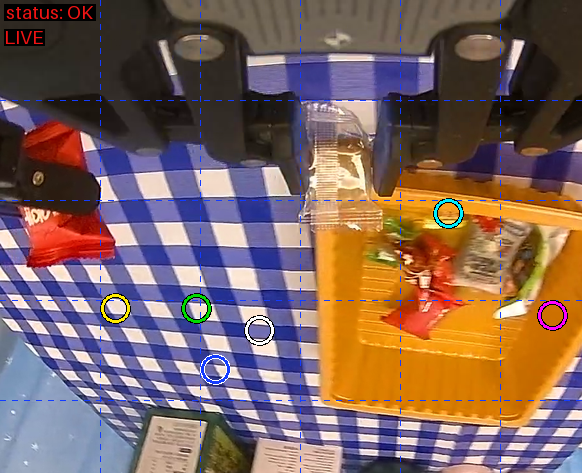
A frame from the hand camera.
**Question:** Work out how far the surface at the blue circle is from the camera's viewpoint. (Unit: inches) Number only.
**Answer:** 22.8

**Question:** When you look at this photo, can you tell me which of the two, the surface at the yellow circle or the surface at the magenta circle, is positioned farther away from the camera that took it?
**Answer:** surface at the yellow circle

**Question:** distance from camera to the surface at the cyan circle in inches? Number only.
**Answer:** 13.4

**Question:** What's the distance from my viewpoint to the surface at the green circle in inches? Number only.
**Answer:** 19.8

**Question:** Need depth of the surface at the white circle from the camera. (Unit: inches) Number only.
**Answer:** 19.9

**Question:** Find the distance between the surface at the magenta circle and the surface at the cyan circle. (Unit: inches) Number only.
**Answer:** 5.3

